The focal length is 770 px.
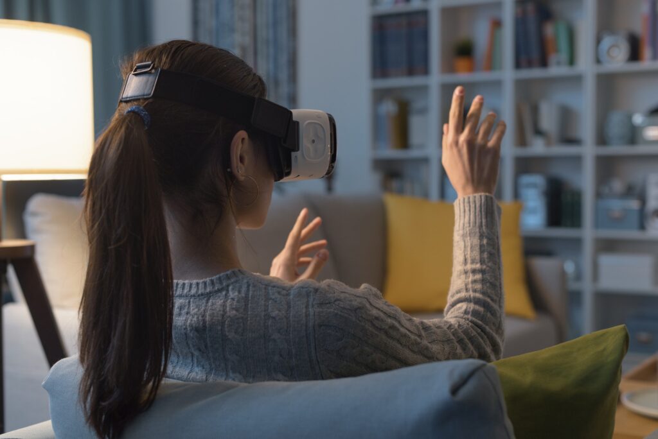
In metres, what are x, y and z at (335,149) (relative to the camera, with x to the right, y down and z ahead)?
(0.01, -0.09, 1.00)

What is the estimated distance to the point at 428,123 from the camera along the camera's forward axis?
3891 millimetres

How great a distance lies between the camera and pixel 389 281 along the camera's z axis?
9.12 ft

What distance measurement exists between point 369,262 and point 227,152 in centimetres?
197

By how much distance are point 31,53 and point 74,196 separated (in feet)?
5.60

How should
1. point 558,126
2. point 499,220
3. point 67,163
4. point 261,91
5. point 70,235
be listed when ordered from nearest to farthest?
1. point 261,91
2. point 499,220
3. point 67,163
4. point 70,235
5. point 558,126

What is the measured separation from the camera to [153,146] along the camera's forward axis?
816 millimetres

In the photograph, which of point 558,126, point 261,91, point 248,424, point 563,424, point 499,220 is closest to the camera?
point 248,424

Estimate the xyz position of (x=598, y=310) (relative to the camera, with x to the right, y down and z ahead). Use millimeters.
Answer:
(1267, 430, 3605)

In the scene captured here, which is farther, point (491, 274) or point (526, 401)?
point (491, 274)

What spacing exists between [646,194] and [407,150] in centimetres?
115

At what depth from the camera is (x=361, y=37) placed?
13.6ft

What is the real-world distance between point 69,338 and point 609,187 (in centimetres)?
256

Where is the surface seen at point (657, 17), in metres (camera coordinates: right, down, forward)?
(1.44, -0.89, 3.37)

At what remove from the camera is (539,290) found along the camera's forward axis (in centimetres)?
278

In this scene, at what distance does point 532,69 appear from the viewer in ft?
11.8

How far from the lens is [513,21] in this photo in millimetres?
3586

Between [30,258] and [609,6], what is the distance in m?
2.96

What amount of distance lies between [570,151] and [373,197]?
115 centimetres

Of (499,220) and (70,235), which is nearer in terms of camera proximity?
(499,220)

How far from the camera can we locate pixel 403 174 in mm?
4145

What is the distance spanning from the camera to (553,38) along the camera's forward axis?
140 inches

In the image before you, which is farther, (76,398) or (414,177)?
(414,177)
